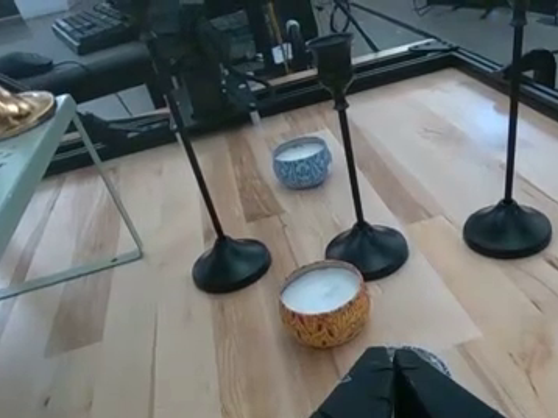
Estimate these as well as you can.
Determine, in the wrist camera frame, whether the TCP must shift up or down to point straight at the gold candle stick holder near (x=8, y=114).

up

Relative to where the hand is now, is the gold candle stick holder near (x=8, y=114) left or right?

left

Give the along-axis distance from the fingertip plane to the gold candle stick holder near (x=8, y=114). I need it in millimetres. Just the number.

257

